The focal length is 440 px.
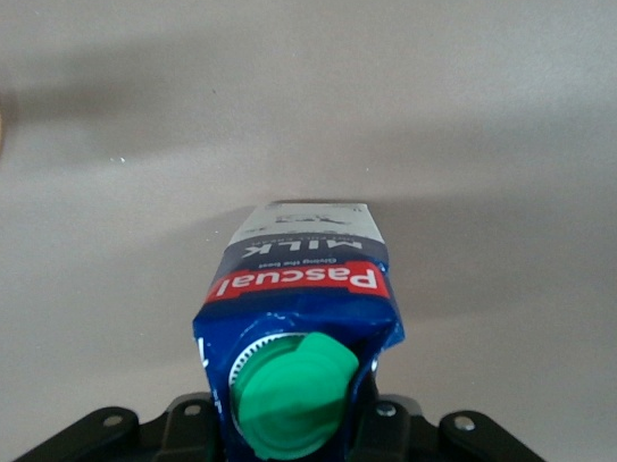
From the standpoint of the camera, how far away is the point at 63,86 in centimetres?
30.7

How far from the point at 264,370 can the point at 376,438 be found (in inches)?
1.25

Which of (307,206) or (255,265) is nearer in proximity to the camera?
(255,265)

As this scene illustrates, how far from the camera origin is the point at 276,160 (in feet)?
1.033

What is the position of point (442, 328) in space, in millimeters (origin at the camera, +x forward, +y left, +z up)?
(340, -105, -76)

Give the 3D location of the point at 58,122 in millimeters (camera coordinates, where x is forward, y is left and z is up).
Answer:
(312, 174, 76)

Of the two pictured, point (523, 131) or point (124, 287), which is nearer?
point (523, 131)

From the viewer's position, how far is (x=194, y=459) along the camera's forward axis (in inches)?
3.61

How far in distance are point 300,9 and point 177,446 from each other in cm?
27.6

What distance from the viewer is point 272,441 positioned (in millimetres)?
113

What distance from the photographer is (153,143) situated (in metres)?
0.314

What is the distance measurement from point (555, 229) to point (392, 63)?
6.82 inches

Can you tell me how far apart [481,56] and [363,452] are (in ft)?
0.935

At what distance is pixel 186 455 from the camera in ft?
0.305

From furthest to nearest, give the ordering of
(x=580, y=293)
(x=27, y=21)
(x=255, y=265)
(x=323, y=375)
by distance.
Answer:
1. (x=580, y=293)
2. (x=27, y=21)
3. (x=255, y=265)
4. (x=323, y=375)

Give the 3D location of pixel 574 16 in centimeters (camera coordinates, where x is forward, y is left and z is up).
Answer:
(28.9, -18.2, 14.7)

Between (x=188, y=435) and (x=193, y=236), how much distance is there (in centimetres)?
23.3

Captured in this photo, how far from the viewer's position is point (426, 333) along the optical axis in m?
0.342

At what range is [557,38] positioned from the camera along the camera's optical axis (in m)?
0.292

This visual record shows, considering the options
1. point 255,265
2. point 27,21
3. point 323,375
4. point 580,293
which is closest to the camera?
point 323,375

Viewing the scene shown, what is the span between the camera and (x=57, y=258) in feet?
1.095

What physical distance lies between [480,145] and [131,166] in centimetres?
25.0

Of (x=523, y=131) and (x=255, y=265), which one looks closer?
(x=255, y=265)
